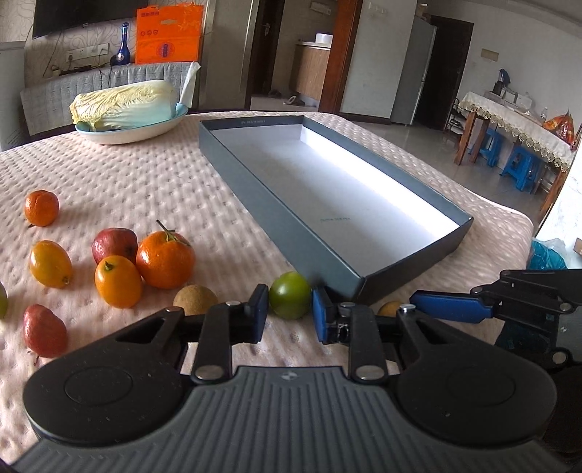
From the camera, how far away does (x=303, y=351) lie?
14.6cm

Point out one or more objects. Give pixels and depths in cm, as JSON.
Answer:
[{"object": "empty grey box", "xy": [329, 250], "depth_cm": 15.5}, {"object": "red fruit", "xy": [114, 245], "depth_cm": 15.5}, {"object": "green fruit", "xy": [290, 295], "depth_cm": 14.7}, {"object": "padded table", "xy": [152, 181], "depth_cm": 27.1}]

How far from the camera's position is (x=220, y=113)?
531 mm

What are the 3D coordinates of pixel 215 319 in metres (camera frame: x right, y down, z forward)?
(-0.026, 0.032, 0.088)

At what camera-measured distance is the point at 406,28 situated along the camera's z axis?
7.391 ft

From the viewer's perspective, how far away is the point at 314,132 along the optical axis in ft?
1.314

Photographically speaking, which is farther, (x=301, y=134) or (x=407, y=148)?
(x=407, y=148)

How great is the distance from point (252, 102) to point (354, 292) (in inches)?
118.06

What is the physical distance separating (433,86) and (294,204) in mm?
4411

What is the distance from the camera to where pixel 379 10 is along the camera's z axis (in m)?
2.004

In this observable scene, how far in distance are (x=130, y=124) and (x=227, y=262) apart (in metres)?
0.331

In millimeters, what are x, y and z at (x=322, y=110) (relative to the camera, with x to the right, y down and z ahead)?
(346, -1293, 2770)

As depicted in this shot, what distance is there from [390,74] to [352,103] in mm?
622

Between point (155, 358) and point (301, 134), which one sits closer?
point (155, 358)

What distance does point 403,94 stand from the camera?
2916 millimetres

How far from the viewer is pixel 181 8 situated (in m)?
1.096

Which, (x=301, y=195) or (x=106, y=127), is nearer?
(x=301, y=195)

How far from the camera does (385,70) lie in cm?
254.0
